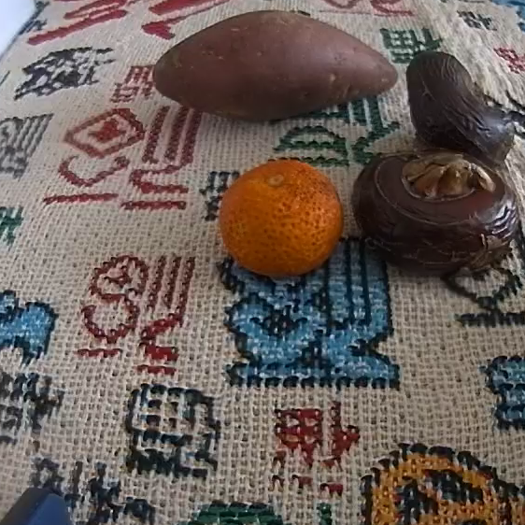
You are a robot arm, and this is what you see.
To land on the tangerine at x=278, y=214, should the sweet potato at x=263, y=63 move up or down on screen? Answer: down
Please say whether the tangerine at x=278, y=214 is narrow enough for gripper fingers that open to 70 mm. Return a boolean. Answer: true
